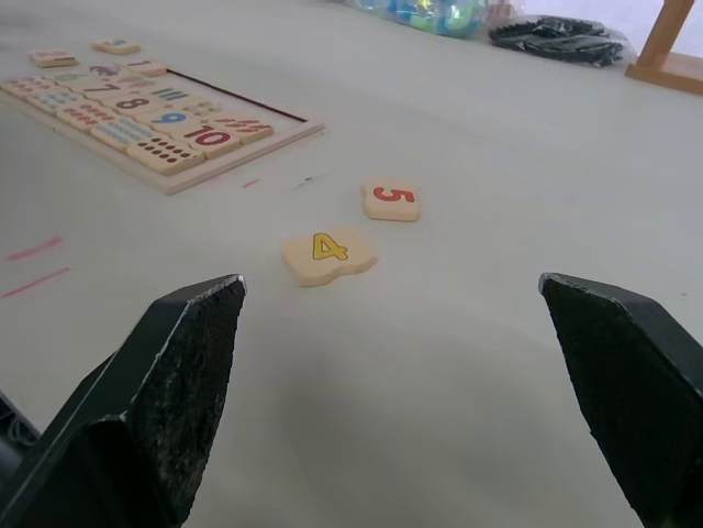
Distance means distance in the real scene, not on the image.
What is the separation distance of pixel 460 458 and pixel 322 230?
0.380ft

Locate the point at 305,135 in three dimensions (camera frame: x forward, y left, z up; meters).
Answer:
(0.278, 0.029, 0.081)

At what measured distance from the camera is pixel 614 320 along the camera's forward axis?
7.3 cm

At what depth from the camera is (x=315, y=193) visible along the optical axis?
0.226 m

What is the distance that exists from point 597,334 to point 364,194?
0.162 m

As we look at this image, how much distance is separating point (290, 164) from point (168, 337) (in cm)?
19.4

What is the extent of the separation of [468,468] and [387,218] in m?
0.125

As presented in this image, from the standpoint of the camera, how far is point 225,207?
20.8cm

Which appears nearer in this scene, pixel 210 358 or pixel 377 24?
pixel 210 358

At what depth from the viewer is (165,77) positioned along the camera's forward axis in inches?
13.63

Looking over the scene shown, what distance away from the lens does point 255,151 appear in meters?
0.255

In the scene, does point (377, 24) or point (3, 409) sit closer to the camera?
point (3, 409)

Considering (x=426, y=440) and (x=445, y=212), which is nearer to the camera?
(x=426, y=440)

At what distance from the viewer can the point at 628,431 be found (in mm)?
71

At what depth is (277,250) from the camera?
18.5 centimetres

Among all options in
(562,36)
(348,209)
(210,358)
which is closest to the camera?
(210,358)

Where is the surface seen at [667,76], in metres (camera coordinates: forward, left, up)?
(0.477, -0.362, 0.208)

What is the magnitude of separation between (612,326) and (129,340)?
0.081m

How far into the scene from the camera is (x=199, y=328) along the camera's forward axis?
7.5 cm

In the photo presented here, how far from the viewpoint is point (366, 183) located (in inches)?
9.28

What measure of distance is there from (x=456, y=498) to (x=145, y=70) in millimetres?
370

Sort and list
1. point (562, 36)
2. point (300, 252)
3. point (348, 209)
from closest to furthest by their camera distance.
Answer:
point (300, 252) < point (348, 209) < point (562, 36)

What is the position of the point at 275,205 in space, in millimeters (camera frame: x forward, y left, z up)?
(213, 37, 27)
